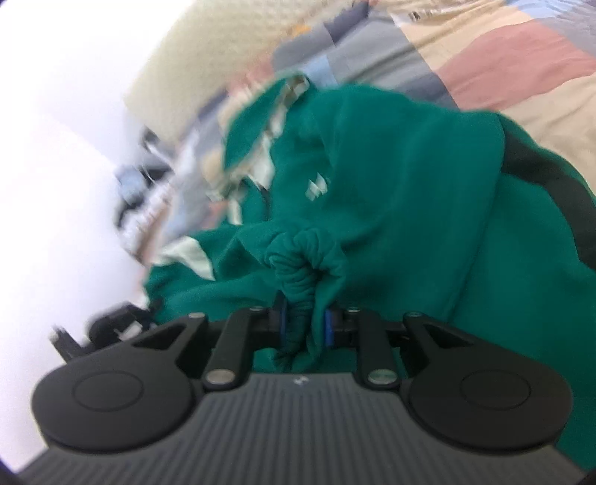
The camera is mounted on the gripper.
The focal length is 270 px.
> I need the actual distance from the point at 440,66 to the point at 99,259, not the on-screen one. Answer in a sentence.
It's about 1.534 meters.
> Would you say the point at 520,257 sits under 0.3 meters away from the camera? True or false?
true
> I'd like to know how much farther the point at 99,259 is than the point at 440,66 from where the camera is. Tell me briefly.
About 0.805 meters further away.
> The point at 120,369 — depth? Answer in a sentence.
The point at 120,369 sits about 0.051 meters away.
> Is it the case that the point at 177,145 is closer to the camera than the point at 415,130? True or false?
false
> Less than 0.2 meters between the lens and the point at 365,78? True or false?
false
